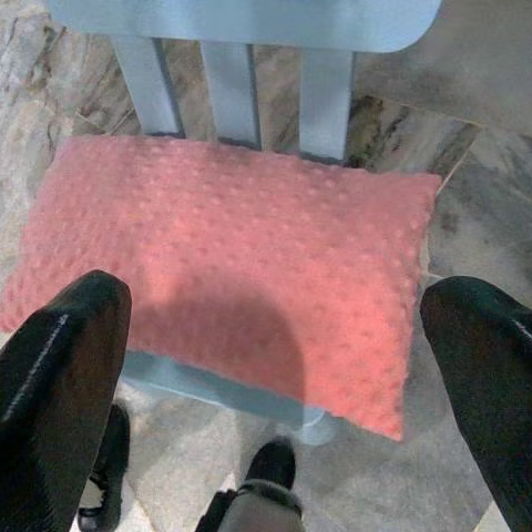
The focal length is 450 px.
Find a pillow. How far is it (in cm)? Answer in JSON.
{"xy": [228, 273], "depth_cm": 38.7}
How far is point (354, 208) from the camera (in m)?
0.392
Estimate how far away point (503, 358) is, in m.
0.074
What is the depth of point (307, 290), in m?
0.373
